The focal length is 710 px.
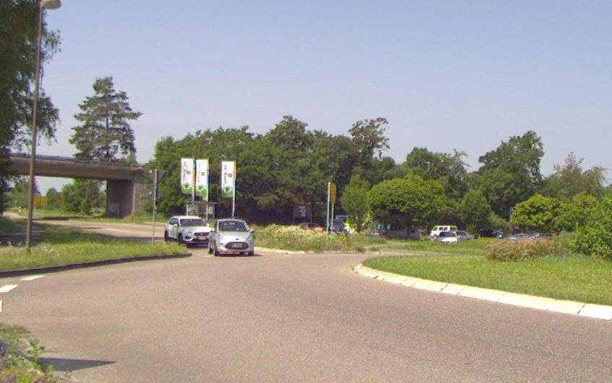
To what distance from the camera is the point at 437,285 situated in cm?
1284

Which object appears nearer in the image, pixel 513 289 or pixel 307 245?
pixel 513 289

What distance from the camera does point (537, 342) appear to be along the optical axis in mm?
7657

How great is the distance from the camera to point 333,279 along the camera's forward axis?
13.9 m

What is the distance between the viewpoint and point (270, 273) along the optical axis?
1514 cm

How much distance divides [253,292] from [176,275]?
3.51m

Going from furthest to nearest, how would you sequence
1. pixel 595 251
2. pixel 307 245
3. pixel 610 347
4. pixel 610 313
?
pixel 307 245 > pixel 595 251 > pixel 610 313 > pixel 610 347

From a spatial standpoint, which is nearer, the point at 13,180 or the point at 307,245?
the point at 307,245

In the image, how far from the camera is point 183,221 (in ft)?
126

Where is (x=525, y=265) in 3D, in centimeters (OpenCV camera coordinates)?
(478, 155, 1556)

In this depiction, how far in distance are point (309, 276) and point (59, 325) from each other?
22.7ft

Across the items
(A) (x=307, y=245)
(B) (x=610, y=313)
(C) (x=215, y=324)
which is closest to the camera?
(C) (x=215, y=324)

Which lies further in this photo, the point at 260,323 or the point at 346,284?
the point at 346,284

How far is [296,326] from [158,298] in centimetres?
324

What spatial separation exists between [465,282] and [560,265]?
4.11 m

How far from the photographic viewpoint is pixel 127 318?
354 inches

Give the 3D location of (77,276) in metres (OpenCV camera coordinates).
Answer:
(-4.57, 1.65, 14.15)

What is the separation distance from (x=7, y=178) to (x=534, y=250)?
35707 mm

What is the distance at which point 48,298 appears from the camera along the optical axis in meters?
10.6

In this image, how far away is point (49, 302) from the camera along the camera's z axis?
10.2 meters

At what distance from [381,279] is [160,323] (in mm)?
6364

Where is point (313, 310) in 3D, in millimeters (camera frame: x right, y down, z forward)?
(97, 1555, 9586)

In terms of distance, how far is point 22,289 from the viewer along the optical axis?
39.4ft
